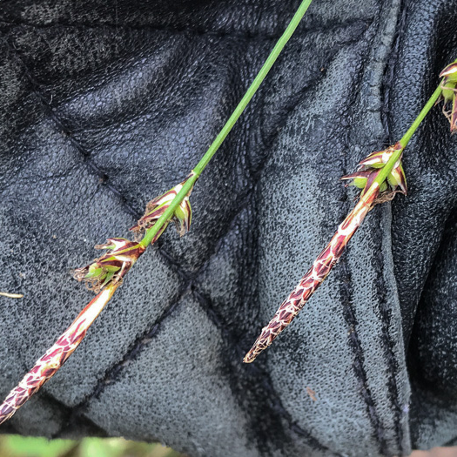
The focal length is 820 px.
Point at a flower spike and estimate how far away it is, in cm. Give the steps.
Position in the image: (337, 241)
Edge pixels: (252, 361), (401, 147)
Size in pixels = √((401 - 252)² + (361 - 147)²) = 261 px
True size ≈ 2.3 cm
Distance from the camera = focal length × true size / size in pixels = 820 × 2.3 / 261 = 7.2 cm
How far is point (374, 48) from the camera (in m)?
0.083
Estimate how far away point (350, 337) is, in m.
0.089
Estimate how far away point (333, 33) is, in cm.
8.7
